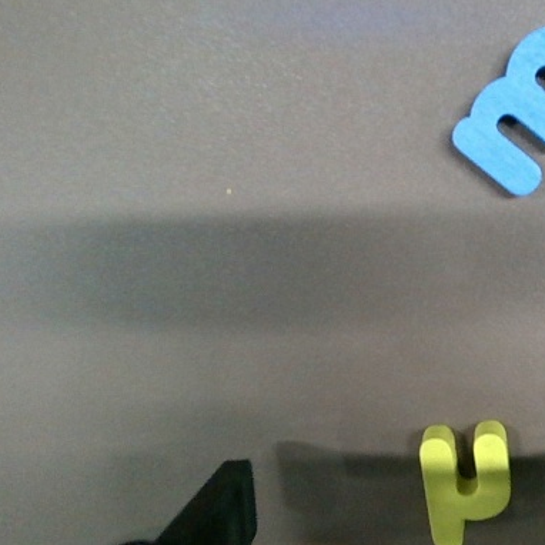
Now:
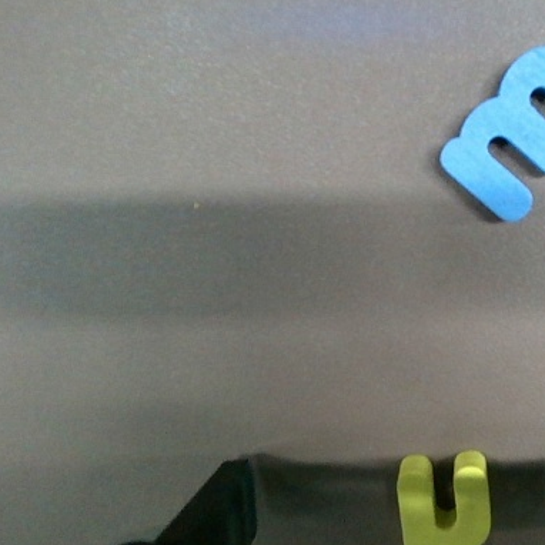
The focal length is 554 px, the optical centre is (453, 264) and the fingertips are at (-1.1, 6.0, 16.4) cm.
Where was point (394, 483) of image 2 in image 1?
[417, 453]
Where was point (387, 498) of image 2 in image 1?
[411, 468]
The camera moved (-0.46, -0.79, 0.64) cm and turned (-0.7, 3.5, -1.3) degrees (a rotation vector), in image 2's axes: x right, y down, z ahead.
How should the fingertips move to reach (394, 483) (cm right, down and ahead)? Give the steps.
Same point in image 1: (417, 453)
Lens distortion: small
Without the rotation = (417, 453) rotated by (0.7, -3.5, 1.3) degrees = (379, 445)
Disparity in y = 445 - 483 = -38 px
Pixels from centre = 445 - 264 = 181 px
Depth = (focal length * move down - pixels from centre * move ahead) / disparity = (554 * (-0.79) - 181 * 0.64) / (-38) = (-437.66 - 115.84) / (-38) = -553.5 / (-38) = 14.6 cm
Right of the camera = (x - centre x) * depth / focal length = (394 - 453) * 14.6 / 554 = -1.6 cm
Down from the camera = (y - centre y) * depth / focal length = (483 - 264) * 14.6 / 554 = 5.8 cm
From the fingertips = (right, down, depth) - fingertips = (-1.6, 5.8, 14.6) - (-1.1, 6.0, 16.4) = (-0.5, -0.2, -1.8) cm
If I closed now, would that point be between the fingertips? yes
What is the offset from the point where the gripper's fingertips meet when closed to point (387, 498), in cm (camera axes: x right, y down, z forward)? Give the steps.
Same point in image 1: (411, 468)
Lens distortion: small
Without the rotation = (411, 468) rotated by (0.7, -3.5, 1.3) degrees = (372, 460)
Disparity in y = 460 - 498 = -38 px
Pixels from centre = 460 - 264 = 196 px
Depth = (focal length * move down - pixels from centre * move ahead) / disparity = (554 * (-0.79) - 196 * 0.64) / (-38) = (-437.66 - 125.44) / (-38) = -563.1 / (-38) = 14.8 cm
Right of the camera = (x - centre x) * depth / focal length = (387 - 453) * 14.8 / 554 = -1.8 cm
Down from the camera = (y - centre y) * depth / focal length = (498 - 264) * 14.8 / 554 = 6.3 cm
From the fingertips = (right, down, depth) - fingertips = (-1.8, 6.3, 14.8) - (-1.1, 6.0, 16.4) = (-0.7, 0.3, -1.6) cm
If I closed now, would that point be between the fingertips? yes
